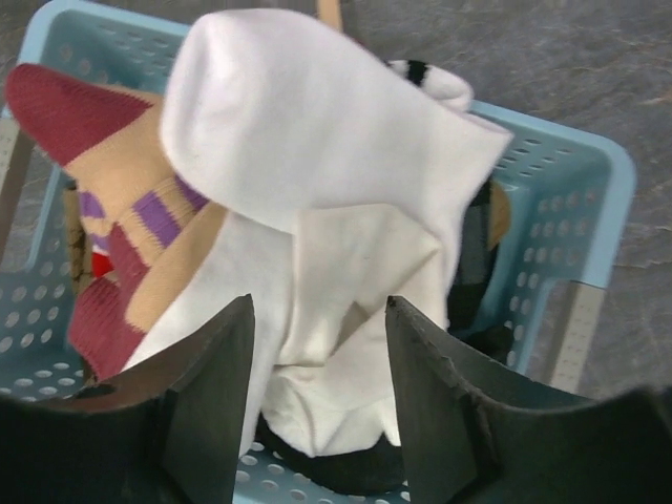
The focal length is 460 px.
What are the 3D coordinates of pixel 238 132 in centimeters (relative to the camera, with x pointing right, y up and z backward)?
(-3.7, 4.6, -17.3)

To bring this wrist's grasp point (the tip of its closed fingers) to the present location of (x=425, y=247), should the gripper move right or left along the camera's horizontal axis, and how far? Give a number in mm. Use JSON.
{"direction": "right", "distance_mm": 47}

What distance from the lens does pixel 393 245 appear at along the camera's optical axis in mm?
204

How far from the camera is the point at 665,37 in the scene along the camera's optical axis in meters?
0.287

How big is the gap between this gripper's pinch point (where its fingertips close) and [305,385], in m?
0.077

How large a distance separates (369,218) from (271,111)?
60 millimetres

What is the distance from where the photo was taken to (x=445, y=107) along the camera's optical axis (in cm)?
18.3

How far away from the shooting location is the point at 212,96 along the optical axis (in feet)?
0.574

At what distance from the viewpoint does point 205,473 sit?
82 millimetres

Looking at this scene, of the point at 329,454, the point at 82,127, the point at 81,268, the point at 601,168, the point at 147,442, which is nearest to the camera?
the point at 147,442

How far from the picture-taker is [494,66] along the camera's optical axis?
0.291m

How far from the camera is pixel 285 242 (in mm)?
188

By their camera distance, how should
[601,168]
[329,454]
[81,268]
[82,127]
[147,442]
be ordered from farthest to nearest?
[81,268], [329,454], [601,168], [82,127], [147,442]

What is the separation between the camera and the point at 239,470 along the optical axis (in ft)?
0.741

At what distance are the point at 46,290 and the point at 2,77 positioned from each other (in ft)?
0.524

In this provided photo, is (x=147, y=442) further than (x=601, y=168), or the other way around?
(x=601, y=168)

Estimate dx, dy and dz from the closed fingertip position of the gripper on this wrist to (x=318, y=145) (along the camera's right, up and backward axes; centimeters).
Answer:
(-0.1, 5.9, -3.0)

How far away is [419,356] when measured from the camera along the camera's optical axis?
9.5 cm

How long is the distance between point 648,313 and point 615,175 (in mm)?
129

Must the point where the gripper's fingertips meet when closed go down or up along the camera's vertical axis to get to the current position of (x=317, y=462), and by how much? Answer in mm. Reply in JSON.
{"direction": "down", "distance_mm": 92}

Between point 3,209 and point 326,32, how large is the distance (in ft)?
0.593

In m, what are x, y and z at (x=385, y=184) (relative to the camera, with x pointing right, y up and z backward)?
(0.021, 0.028, -0.191)

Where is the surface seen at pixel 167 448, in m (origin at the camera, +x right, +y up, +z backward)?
(-0.023, -0.027, -0.062)

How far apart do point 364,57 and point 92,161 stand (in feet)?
0.385

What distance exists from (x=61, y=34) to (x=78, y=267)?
5.30 inches

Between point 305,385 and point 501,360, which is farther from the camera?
point 501,360

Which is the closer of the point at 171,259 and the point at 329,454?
the point at 171,259
